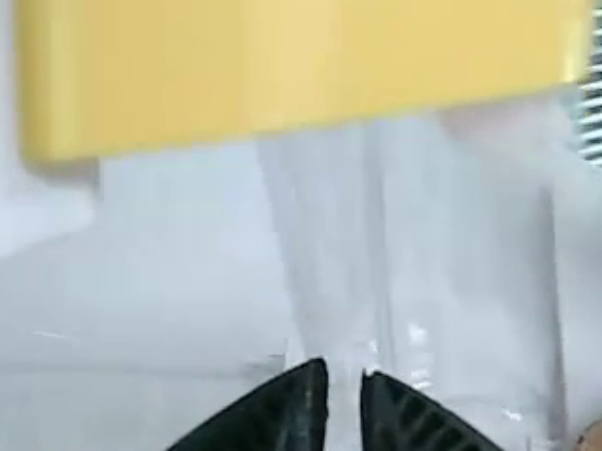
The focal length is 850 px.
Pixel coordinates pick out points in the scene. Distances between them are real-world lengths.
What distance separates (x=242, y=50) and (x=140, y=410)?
1.035 ft

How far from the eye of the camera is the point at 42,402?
0.38 m

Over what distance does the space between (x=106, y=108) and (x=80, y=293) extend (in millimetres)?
399

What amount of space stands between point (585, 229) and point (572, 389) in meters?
0.18

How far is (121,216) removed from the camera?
54.7 cm

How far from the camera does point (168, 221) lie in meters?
0.54

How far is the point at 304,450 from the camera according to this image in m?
0.12

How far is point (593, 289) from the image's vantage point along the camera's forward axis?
1.569ft

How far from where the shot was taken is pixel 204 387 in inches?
15.48

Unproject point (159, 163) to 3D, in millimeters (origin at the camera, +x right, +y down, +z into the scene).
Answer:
(-100, -44, 626)

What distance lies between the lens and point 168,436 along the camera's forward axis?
363mm

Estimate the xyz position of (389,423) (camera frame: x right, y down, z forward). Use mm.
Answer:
(13, 29, 123)

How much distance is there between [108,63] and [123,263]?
425 mm

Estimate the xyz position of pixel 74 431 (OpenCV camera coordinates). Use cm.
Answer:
(-9.5, 8.7, 36.5)

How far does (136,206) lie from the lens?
0.56 meters

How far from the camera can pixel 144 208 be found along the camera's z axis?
0.56m
